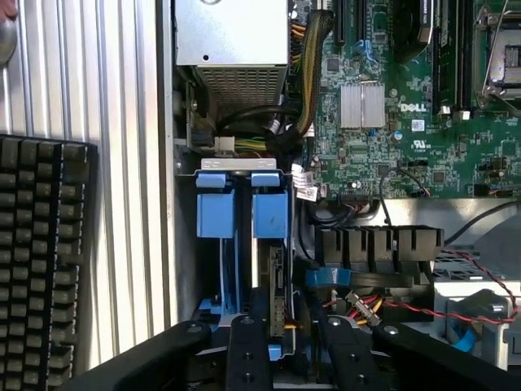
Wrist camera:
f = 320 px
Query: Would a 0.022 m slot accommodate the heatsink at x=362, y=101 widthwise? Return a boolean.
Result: False
